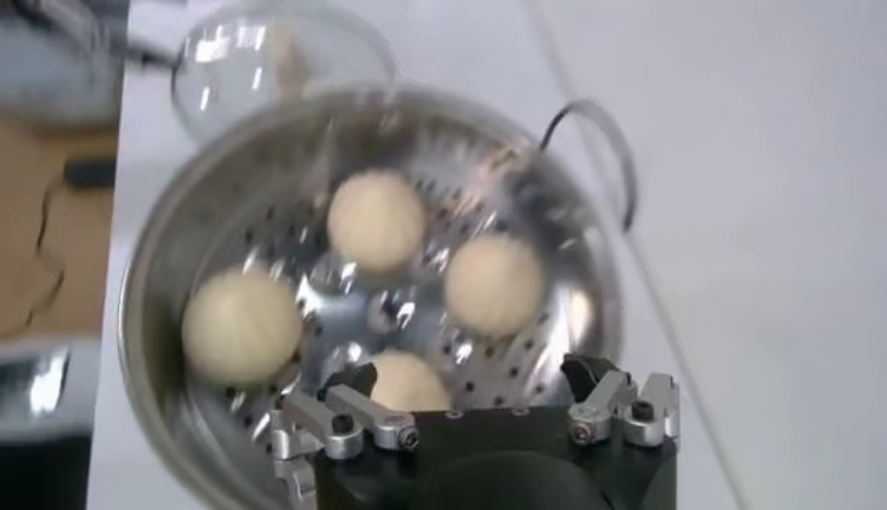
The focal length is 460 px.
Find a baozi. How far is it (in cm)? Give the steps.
Location: (376, 219)
Endpoints: (365, 269), (390, 170)
Size in pixels = sqrt((390 - 365)^2 + (269 - 170)^2) = 102 px
True size ≈ 7.9 cm
Distance = focal length * true size / size in pixels = 460 * 7.9 / 102 = 35.6 cm
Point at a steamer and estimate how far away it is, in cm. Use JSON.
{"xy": [153, 279], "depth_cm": 27.2}
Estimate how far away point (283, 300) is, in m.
0.302
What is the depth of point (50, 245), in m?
1.217
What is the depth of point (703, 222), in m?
0.602
